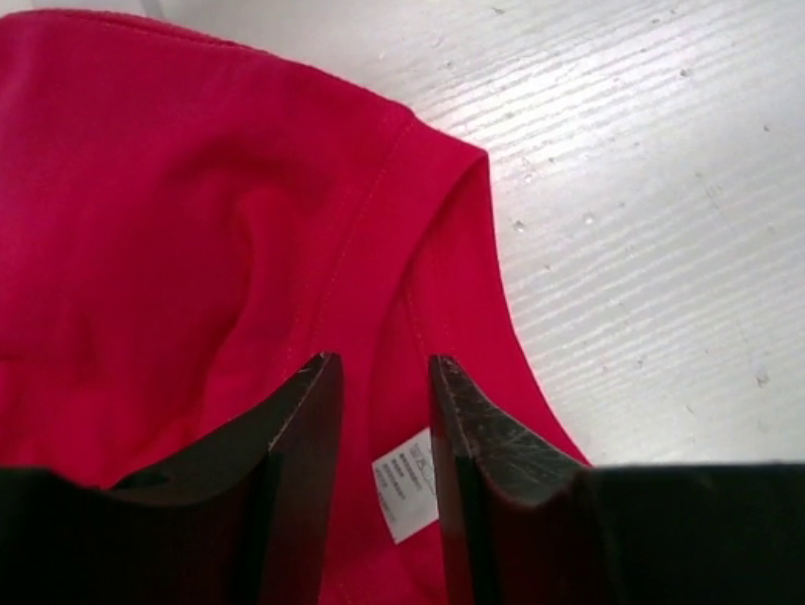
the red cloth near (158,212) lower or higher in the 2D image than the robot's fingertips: higher
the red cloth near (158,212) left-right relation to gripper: left
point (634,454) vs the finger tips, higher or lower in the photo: lower
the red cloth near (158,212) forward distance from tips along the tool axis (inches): 1.2
